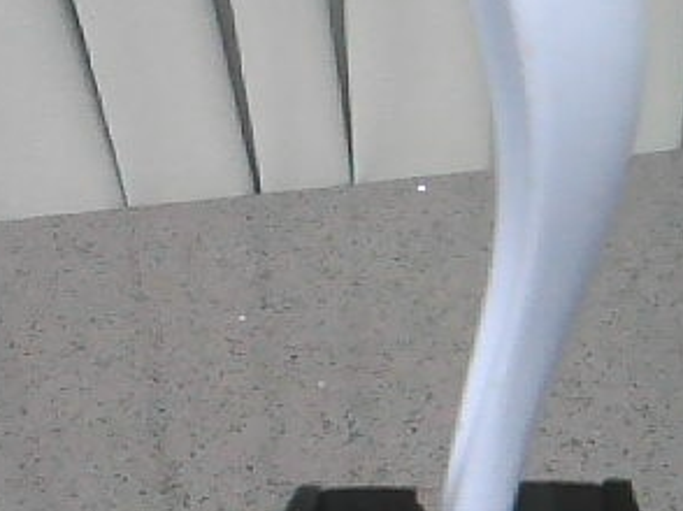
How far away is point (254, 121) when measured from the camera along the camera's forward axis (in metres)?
0.714

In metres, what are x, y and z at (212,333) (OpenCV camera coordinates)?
(-0.069, 0.043, 0.636)

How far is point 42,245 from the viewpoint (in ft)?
2.337

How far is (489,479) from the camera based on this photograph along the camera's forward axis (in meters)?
0.098

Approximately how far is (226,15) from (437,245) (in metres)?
0.180

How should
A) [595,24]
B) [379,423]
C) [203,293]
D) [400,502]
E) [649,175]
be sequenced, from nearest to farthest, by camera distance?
[595,24] < [400,502] < [379,423] < [203,293] < [649,175]

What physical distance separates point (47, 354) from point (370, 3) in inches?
10.45

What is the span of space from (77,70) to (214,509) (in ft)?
0.919

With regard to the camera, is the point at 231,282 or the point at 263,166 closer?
the point at 231,282

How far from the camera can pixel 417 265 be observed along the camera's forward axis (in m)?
0.673

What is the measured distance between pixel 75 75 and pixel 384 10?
18.0 centimetres

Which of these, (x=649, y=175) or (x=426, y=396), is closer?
(x=426, y=396)

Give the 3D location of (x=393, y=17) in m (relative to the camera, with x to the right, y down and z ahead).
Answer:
(0.031, -0.139, 0.678)

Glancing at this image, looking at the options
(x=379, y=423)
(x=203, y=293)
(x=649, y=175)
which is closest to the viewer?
(x=379, y=423)

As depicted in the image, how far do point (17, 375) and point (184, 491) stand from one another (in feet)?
0.427

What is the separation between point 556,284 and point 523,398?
11 millimetres

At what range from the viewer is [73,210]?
738 mm

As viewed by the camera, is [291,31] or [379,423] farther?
[291,31]

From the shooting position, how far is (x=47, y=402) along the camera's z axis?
1.972ft

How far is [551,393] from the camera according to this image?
575 millimetres

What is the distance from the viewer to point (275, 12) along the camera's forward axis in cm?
67.0

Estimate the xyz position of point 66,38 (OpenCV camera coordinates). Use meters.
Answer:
(-0.152, -0.121, 0.667)

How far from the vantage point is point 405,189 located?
738 millimetres
